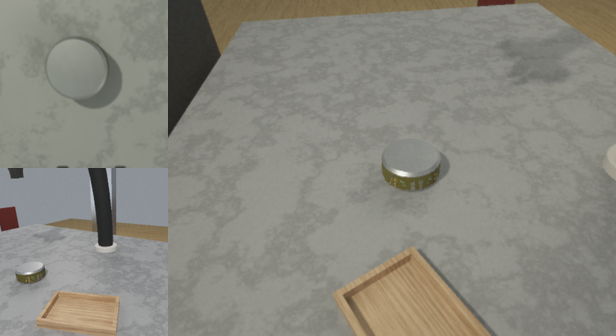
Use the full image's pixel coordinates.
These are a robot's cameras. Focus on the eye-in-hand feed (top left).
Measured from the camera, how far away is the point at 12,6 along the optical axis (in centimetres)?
41.2

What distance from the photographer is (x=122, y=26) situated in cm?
38.7

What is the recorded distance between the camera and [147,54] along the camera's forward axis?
385mm

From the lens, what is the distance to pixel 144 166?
407 mm

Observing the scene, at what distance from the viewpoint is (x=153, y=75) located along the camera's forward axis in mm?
387

